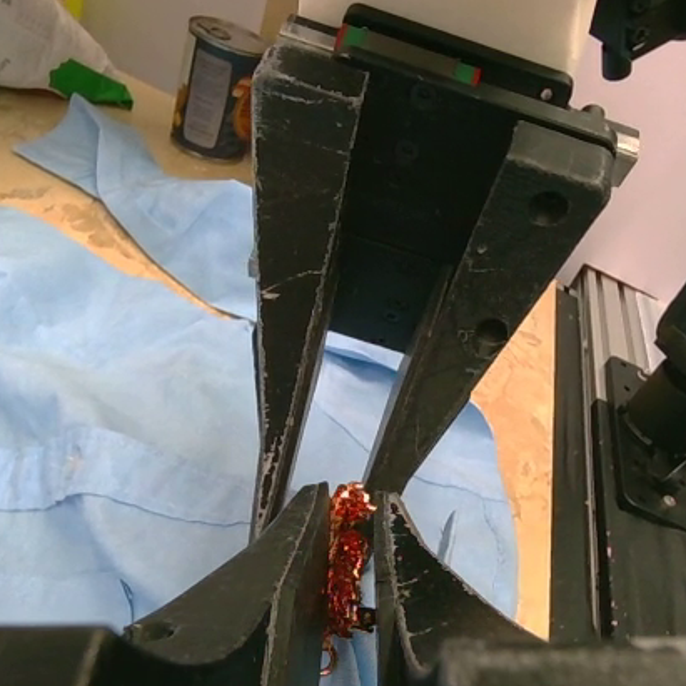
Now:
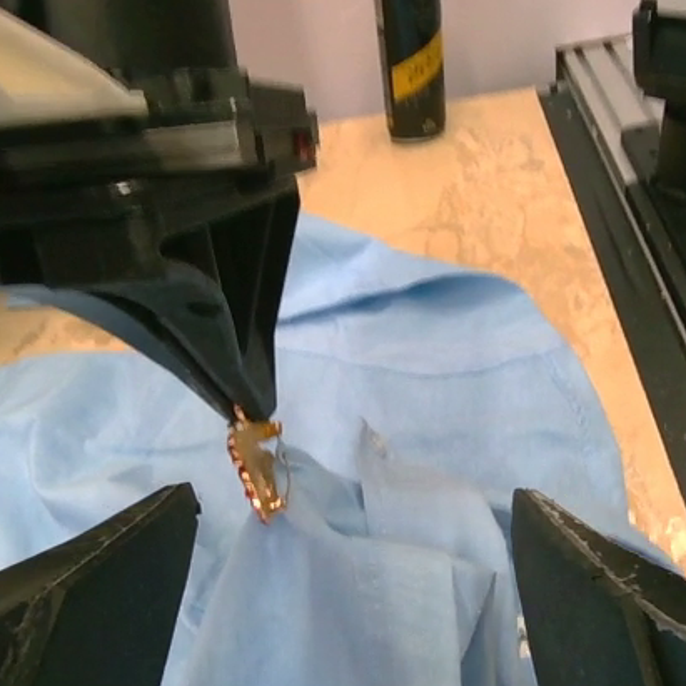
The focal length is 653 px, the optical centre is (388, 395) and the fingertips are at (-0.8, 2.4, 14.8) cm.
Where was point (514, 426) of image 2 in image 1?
[445, 534]
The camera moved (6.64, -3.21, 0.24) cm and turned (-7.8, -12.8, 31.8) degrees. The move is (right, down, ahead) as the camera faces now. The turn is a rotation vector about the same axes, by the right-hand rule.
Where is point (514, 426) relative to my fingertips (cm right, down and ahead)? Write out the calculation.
Match in image 1: (445, 534)
Lens distortion: small
Corrected for the turn = (445, 534) rotated by (7.8, 12.8, -31.8) degrees = (632, 359)
Parallax in x = 632 − 514 = 118 px
Pixels from centre = 632 − 388 = 244 px
Depth = (focal length × move right − pixels from centre × move ahead) / parallax = (653 × 6.64 − 244 × 0.24) / 118 = (4335.92 − 58.56) / 118 = 4277.36 / 118 = 36.2 cm
Right of the camera = (x − centre x) × depth / focal length = (514 − 388) × 36.2 / 653 = 7.0 cm
Down from the camera = (y − centre y) × depth / focal length = (426 − 395) × 36.2 / 653 = 1.7 cm
From the fingertips = (right, down, depth) − fingertips = (7.0, 1.7, 36.2) − (-0.8, 2.4, 14.8) = (7.8, -0.7, 21.4) cm
Would closing now pinch that exact spot? no
